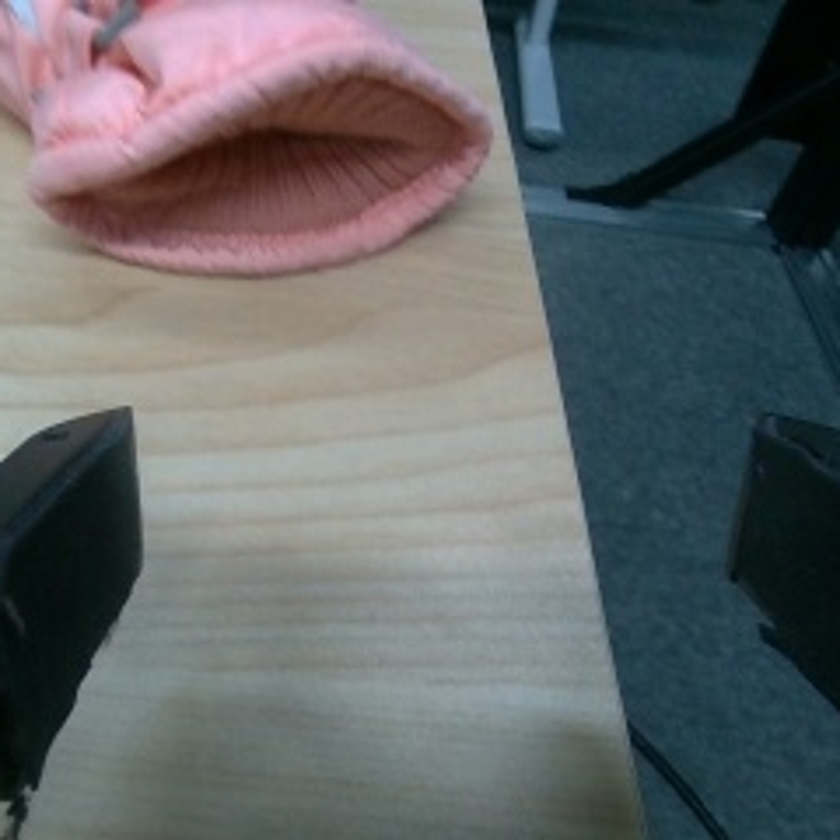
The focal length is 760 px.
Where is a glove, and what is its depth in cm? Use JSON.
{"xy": [187, 180], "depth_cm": 16.8}
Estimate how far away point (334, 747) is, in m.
0.11
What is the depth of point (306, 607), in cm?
12.5
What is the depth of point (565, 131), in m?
1.46
